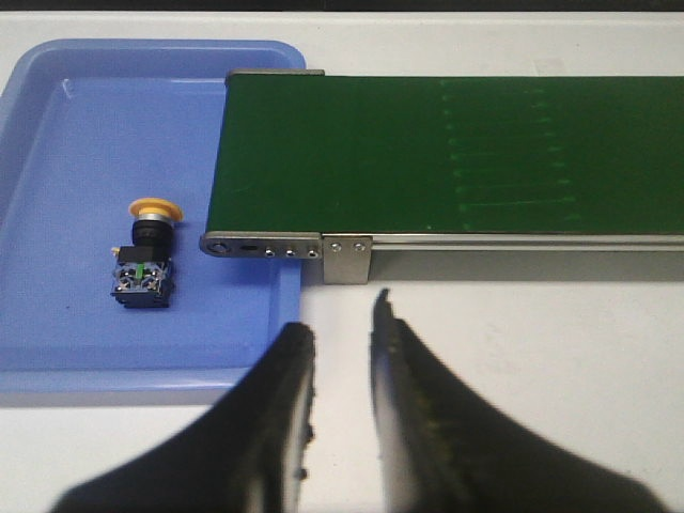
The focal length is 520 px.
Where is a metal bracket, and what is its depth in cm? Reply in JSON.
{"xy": [345, 251], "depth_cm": 35.4}
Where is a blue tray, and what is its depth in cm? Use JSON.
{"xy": [110, 122], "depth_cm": 47.8}
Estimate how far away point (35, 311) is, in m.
0.382
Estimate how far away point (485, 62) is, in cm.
53.4
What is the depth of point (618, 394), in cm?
36.0
